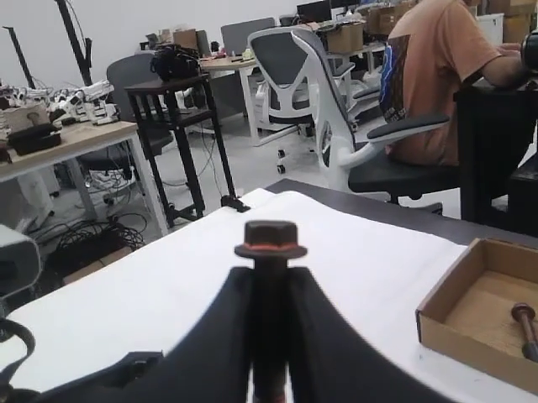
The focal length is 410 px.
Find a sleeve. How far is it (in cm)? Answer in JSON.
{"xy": [466, 49], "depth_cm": 125.6}
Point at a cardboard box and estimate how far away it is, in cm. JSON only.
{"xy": [345, 41], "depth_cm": 328.5}
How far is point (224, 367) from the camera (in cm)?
7.0
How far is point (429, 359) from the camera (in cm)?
38.7
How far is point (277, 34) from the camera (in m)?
2.574
